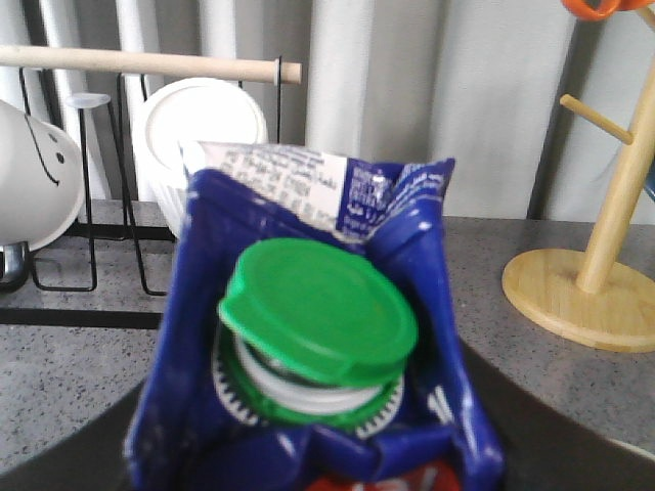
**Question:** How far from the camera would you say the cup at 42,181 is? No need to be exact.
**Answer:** Close to 12 inches.

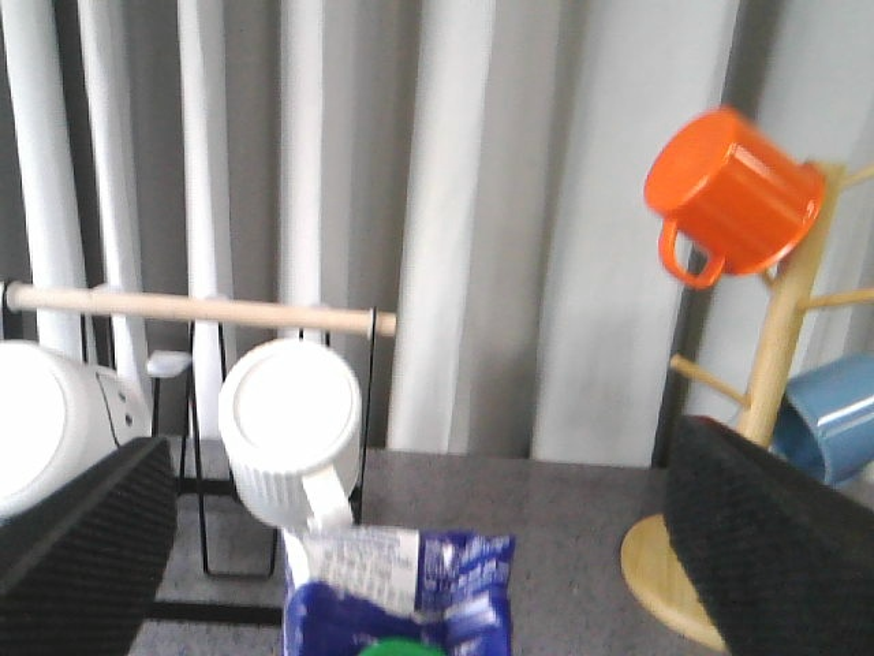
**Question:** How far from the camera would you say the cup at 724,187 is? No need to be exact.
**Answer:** Close to 14 inches.

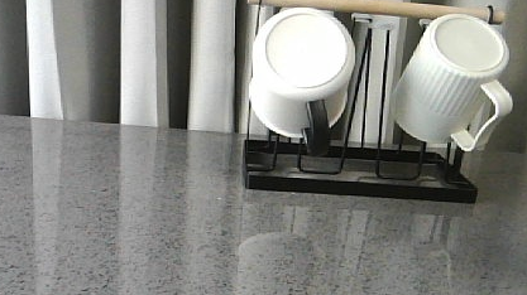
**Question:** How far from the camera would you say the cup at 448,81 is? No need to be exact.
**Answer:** Close to 21 inches.

